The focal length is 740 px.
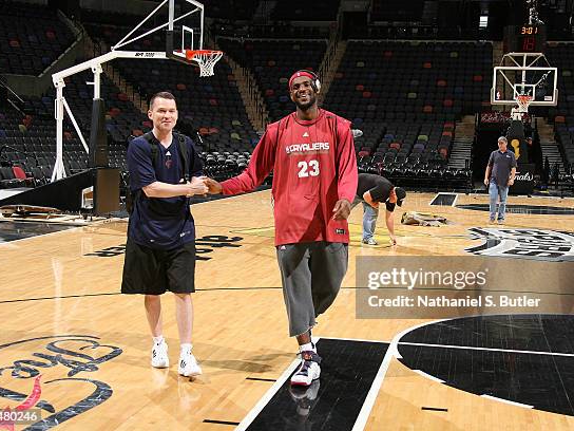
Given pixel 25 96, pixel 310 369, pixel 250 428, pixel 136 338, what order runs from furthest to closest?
pixel 25 96 > pixel 136 338 > pixel 310 369 > pixel 250 428

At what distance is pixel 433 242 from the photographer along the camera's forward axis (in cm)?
1130

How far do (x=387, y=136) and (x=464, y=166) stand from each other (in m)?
2.97

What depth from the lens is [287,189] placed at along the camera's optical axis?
4.47 m

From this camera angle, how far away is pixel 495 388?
447 cm

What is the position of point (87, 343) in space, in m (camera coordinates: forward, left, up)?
(5.35, 1.44, -0.92)

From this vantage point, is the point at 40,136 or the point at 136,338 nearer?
the point at 136,338

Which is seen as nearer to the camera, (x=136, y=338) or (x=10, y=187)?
(x=136, y=338)

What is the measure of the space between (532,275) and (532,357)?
358cm

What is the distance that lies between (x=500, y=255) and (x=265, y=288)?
398 centimetres

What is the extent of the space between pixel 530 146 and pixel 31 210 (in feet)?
62.1

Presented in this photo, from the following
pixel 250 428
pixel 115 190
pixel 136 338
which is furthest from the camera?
pixel 115 190

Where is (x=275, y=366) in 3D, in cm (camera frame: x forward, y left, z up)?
(491, 7, -100)

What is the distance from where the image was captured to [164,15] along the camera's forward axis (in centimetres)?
3214

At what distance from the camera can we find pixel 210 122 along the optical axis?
91.8 feet

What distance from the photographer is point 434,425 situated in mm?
3861

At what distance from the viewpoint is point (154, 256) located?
4575 millimetres

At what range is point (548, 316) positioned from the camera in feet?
21.4

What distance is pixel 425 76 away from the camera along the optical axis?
3165cm

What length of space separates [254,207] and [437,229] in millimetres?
5227

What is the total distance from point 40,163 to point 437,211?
920cm

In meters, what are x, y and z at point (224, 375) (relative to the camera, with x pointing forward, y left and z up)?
(4.67, 0.39, -1.00)

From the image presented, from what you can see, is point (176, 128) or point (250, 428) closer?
point (250, 428)
